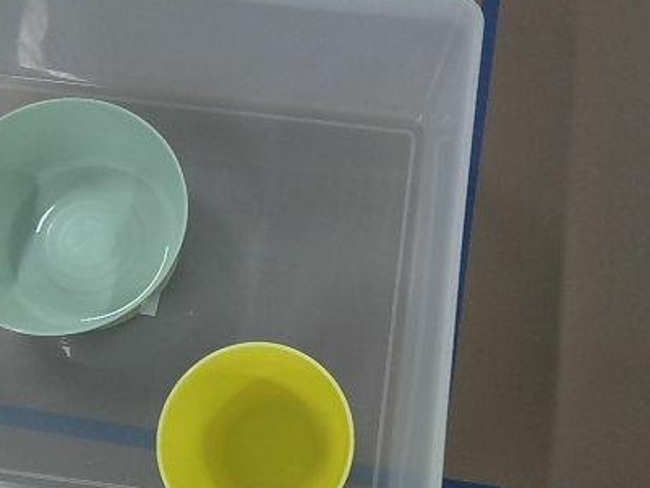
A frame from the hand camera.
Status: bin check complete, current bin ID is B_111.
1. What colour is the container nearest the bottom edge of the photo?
Bright yellow
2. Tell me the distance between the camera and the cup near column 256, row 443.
It's about 14.3 inches away.
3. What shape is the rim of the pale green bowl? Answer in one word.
Round
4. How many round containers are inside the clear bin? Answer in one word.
Two
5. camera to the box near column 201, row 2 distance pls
Depth: 13.8 inches.
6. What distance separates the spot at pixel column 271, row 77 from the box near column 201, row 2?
Close to 2.4 inches.
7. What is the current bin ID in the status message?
The current bin ID is B_111.
